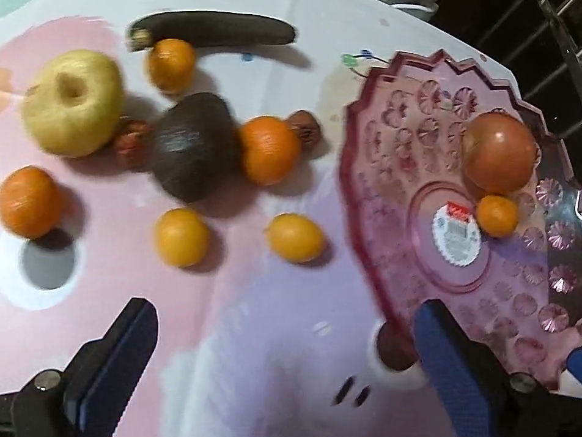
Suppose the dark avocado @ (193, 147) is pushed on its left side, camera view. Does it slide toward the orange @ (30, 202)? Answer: no
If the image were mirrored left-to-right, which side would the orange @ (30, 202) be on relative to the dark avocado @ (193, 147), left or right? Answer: right
